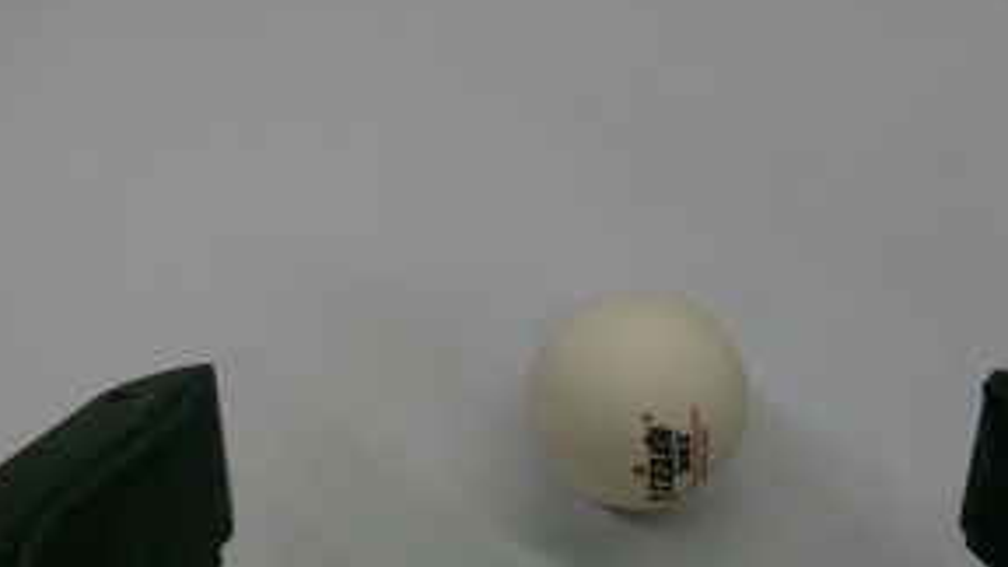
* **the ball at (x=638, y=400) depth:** 12.4 cm.
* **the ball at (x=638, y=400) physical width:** 3.8 cm.
